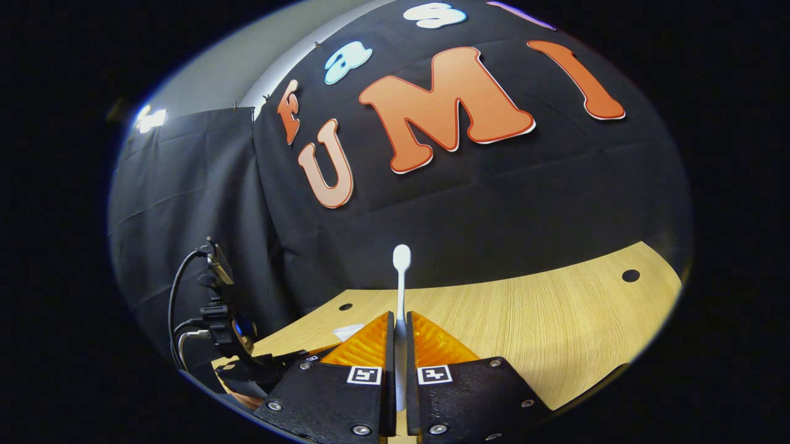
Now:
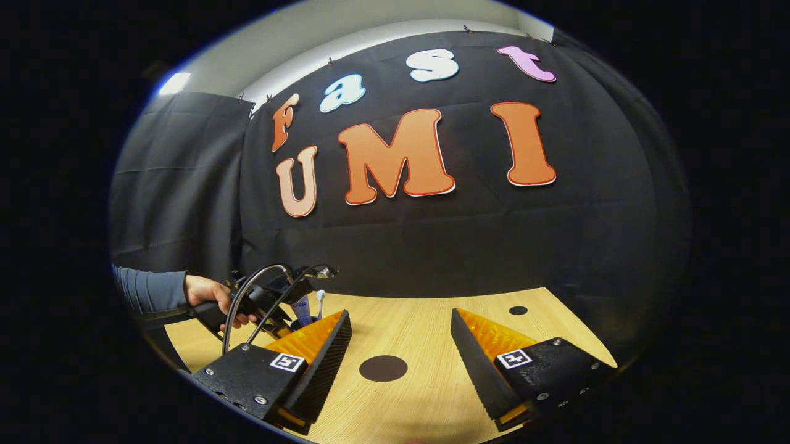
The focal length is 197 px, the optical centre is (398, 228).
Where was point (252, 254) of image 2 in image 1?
[296, 262]
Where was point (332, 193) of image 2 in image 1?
[372, 166]
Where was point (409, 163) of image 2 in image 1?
[465, 104]
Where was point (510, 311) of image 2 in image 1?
[623, 277]
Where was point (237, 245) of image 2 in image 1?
[277, 255]
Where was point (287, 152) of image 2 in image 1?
[304, 139]
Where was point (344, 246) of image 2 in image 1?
[406, 230]
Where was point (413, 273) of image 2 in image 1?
[504, 249]
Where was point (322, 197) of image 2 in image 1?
[360, 175]
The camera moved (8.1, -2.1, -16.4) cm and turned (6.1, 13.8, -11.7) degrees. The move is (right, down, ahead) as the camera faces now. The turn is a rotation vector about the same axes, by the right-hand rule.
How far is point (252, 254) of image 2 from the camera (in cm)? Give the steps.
Match in image 1: (296, 262)
Lens distortion: too large to triangulate
Depth ≈ 87.9 cm
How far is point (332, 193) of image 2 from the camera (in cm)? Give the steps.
Match in image 1: (372, 166)
Lens distortion: too large to triangulate
Depth ≈ 68.2 cm
